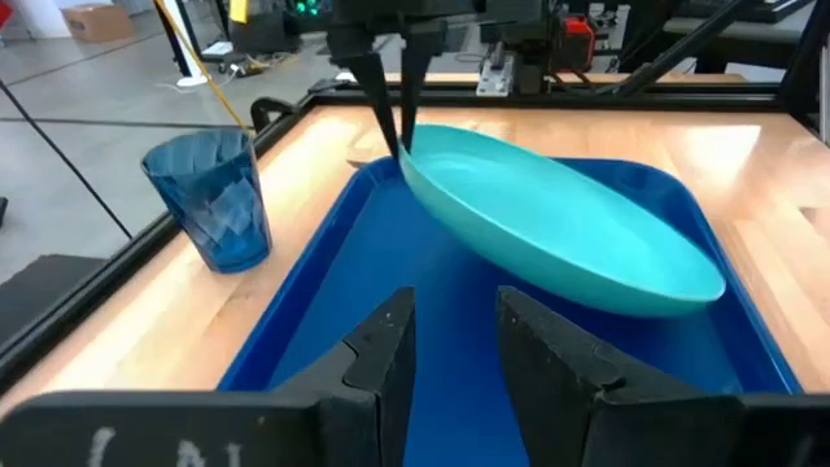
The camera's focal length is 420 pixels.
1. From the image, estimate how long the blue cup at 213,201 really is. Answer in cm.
About 13.3cm.
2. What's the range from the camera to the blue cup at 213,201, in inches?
About 13.7in.
